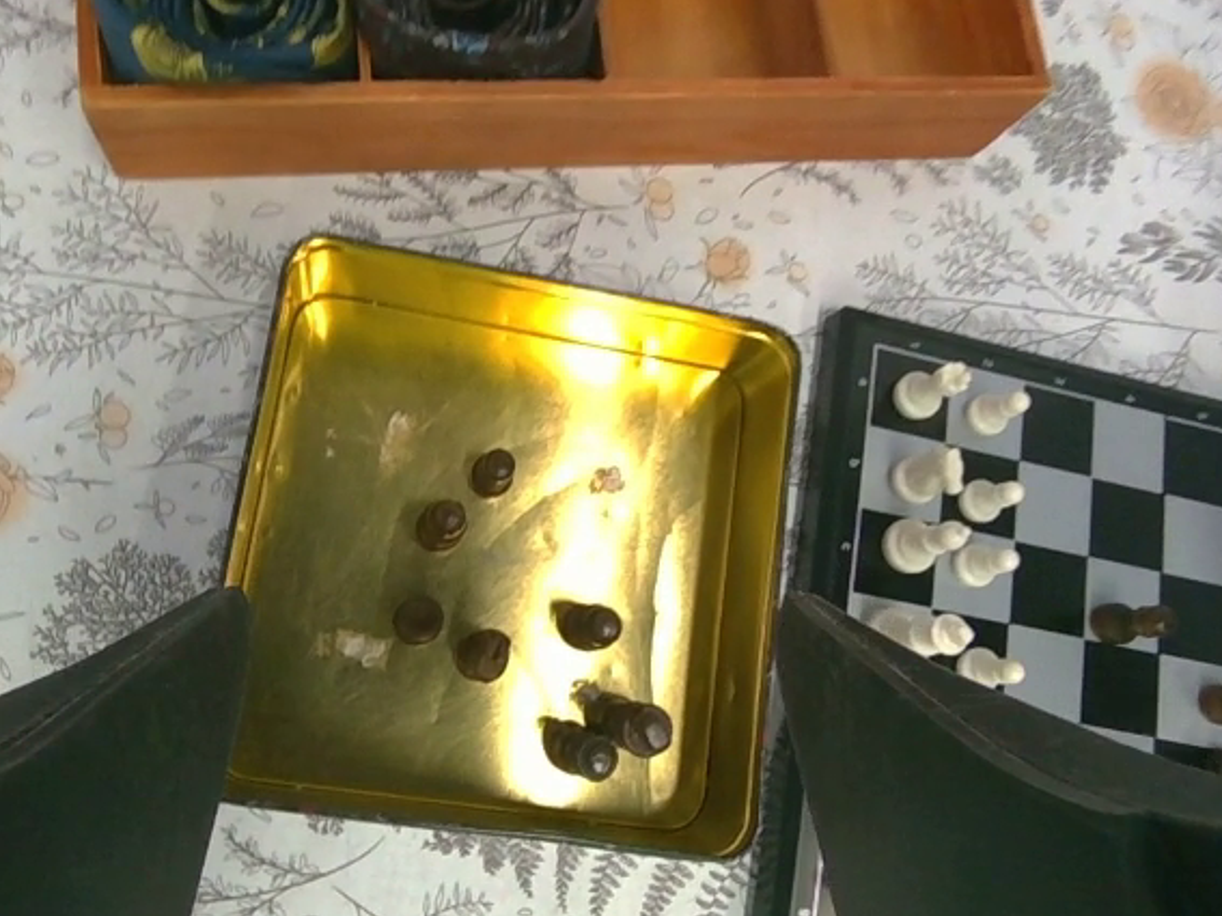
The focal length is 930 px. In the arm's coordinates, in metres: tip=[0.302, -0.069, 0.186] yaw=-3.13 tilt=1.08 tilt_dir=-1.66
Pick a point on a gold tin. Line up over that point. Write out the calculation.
Gold tin: at (324, 425)
Spot straight below the gripper: (434, 652)
Error right in the picture ≈ -0.040 m
Error up in the picture ≈ 0.077 m
Picture right, in the arm's axes = (cos(yaw), sin(yaw)) = (cos(-3.13), sin(-3.13)) = (-1.000, -0.012)
Picture up, in the arm's axes = (-sin(yaw), cos(yaw)) = (0.012, -1.000)
Move = error right × picture right + error up × picture up = -0.040 × (-1.000, -0.012) + 0.077 × (0.012, -1.000) = (0.041, -0.077) m
Target = tip + move = (0.302, -0.069) + (0.041, -0.077) = (0.343, -0.146) m
Distance to move = √(0.041² + (-0.077)²) = 0.087 m
Lined up to begin with (within 0.02 m)? 0.087 ≥ 0.02, so no
